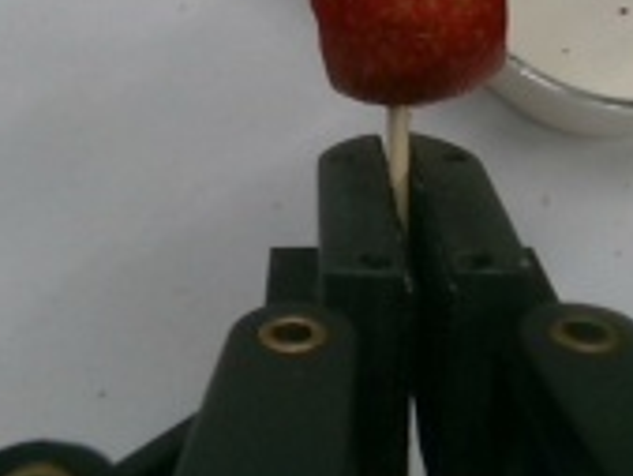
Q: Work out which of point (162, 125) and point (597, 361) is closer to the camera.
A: The nearer one is point (597, 361).
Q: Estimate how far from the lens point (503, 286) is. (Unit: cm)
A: Maybe 7.5 cm.
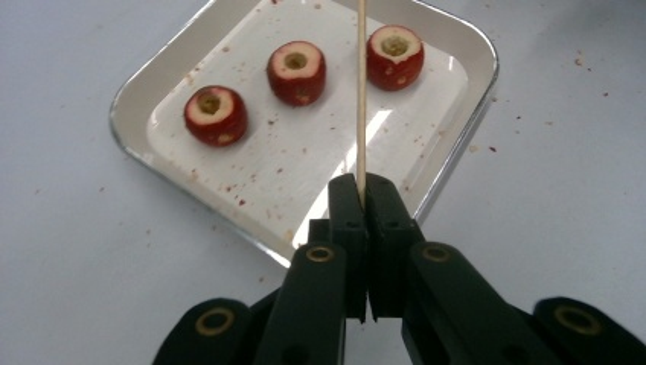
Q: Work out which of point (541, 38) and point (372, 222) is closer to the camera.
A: The nearer one is point (372, 222).
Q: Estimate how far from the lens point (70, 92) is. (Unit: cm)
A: Maybe 18.4 cm.
